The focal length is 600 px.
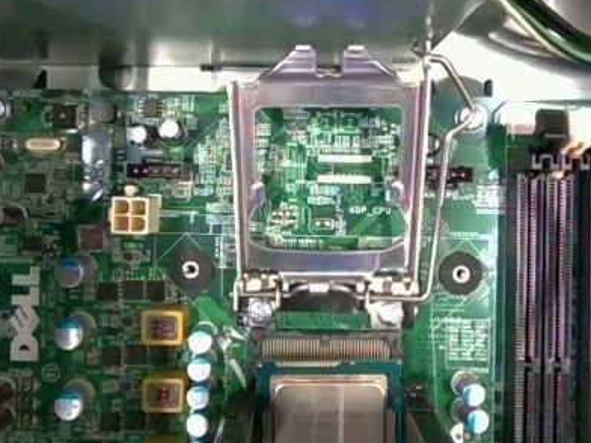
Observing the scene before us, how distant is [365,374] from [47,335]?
88 millimetres

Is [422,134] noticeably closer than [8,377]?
Yes

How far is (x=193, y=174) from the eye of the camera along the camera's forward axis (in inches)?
6.52

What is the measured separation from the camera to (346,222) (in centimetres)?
16.6

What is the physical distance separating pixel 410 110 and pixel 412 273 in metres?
0.043

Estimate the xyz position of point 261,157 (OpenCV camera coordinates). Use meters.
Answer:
(-0.009, -0.018, 0.165)

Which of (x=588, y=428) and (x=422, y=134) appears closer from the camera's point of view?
(x=422, y=134)

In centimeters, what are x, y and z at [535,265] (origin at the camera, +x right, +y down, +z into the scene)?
(6.6, 1.2, 16.4)

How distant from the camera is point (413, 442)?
14.0 centimetres

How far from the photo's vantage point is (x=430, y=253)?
166 millimetres

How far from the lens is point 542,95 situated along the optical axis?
17.2cm

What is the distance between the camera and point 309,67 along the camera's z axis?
5.46 inches

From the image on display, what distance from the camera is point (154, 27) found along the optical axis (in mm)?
130

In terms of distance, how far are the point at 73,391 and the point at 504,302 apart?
0.121 metres

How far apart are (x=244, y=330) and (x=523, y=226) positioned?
82mm

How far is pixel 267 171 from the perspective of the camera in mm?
165

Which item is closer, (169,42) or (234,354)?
(169,42)

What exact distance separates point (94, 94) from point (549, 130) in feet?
0.400

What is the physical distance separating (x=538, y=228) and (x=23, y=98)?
14.8 centimetres

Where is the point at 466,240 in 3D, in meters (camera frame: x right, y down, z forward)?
(0.048, 0.005, 0.167)

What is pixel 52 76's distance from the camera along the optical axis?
171mm
